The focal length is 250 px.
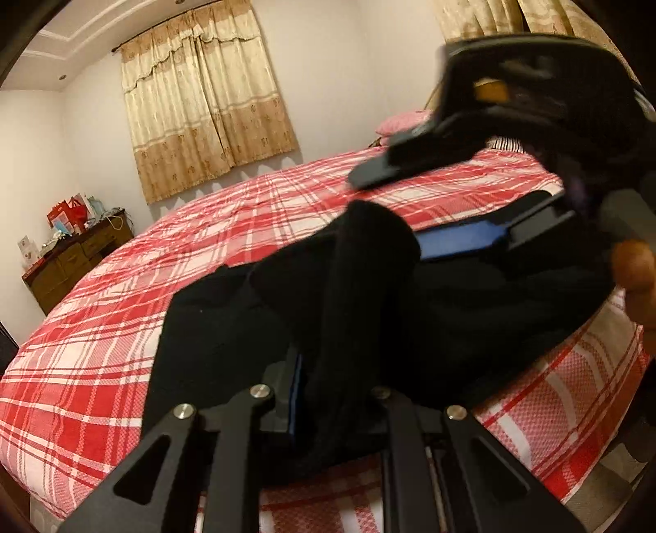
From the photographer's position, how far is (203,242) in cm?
40.5

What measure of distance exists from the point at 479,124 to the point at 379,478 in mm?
149

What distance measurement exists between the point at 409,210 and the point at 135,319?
35.3 centimetres

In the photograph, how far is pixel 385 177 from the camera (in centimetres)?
8.8

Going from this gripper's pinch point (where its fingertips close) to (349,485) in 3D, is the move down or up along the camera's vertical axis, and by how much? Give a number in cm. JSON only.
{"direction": "down", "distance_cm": 5.9}

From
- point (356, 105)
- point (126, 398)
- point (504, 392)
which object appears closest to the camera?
point (504, 392)

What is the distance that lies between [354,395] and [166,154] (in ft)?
8.199

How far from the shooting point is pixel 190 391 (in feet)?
0.383

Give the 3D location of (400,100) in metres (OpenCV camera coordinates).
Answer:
(0.700, -1.573, 1.708)

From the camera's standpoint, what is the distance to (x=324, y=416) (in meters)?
0.077

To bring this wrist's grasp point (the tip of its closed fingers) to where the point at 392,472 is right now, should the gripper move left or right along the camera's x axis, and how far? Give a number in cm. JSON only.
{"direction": "right", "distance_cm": 1.9}

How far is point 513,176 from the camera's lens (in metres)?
0.353

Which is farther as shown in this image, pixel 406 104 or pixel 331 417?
pixel 406 104

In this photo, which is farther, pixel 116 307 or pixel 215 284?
pixel 116 307

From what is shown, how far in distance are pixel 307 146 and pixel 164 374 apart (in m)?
2.337

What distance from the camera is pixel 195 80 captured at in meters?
1.500

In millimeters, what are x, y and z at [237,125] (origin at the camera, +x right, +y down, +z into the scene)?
(-728, -1356, 1825)

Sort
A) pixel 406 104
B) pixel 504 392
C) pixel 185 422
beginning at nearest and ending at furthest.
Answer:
pixel 185 422 → pixel 504 392 → pixel 406 104

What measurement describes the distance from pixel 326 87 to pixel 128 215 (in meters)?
2.306

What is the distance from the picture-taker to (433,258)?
0.125 meters

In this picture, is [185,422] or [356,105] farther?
[356,105]

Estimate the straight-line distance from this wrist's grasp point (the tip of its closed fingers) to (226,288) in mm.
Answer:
101

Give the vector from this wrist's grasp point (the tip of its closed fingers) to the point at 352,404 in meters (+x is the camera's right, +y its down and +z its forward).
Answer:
(0.011, 0.006, -0.056)

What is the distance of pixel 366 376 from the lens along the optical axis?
0.078 metres

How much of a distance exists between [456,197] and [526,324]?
0.801 feet

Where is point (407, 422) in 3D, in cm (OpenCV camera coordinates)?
(2.6, 4.3, 6.4)

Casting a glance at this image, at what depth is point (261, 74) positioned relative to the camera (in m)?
1.629
